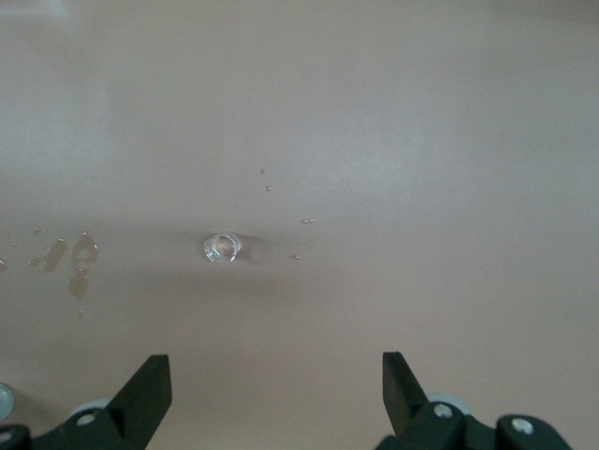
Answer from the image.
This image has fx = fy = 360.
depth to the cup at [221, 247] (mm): 644
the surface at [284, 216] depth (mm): 639
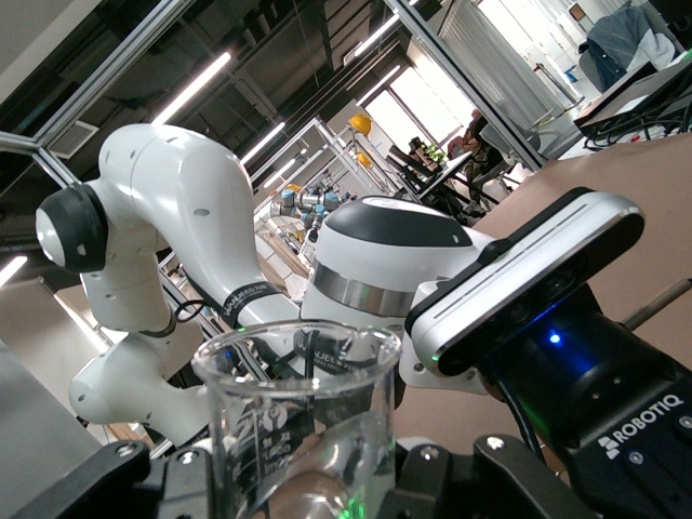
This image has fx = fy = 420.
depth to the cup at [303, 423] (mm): 93
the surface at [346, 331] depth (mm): 130
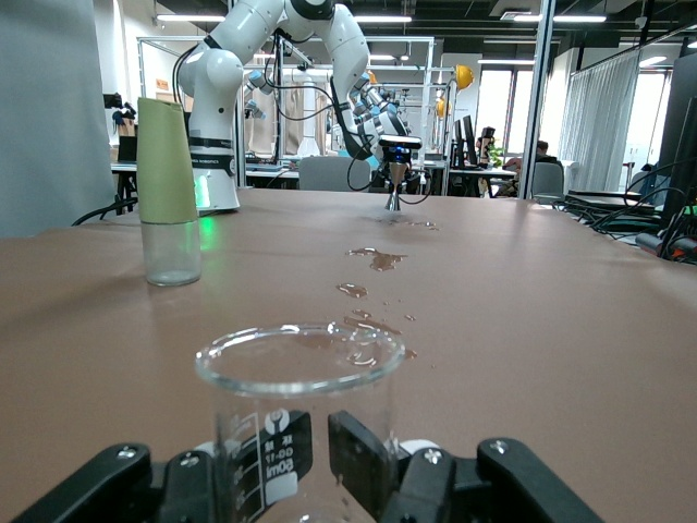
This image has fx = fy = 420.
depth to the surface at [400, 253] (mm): 770
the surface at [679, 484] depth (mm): 252
